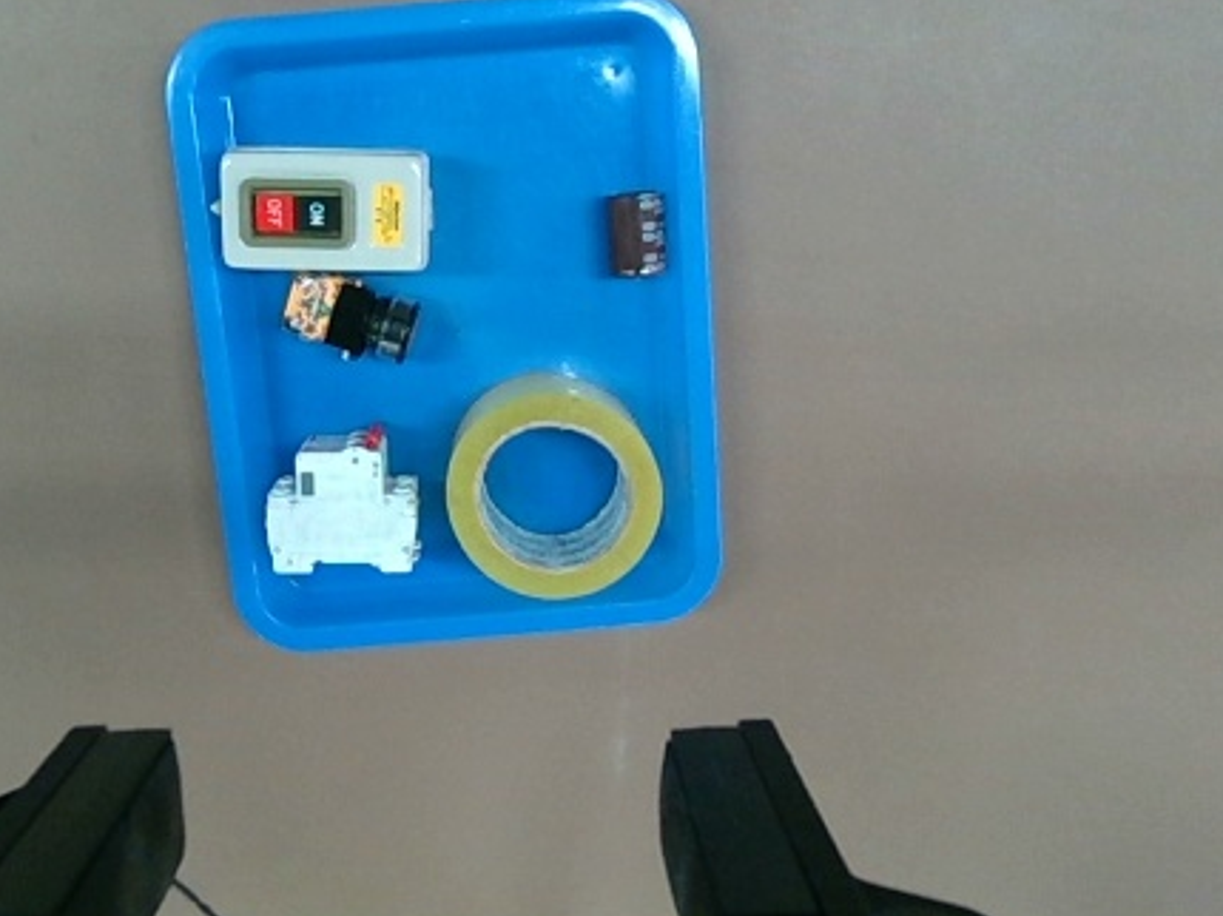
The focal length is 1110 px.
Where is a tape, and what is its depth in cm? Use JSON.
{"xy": [550, 567], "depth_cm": 57.9}
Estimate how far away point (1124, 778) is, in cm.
65.6
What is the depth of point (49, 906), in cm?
13.5
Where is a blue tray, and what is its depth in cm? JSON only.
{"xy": [544, 106], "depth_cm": 57.3}
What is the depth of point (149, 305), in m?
0.593
